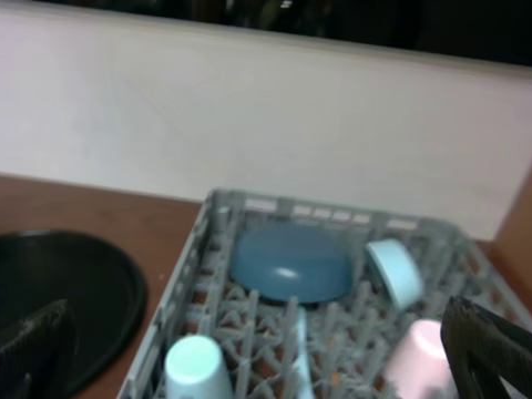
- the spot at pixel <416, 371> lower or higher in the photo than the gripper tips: Lower.
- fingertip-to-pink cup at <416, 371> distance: 0.411 meters.
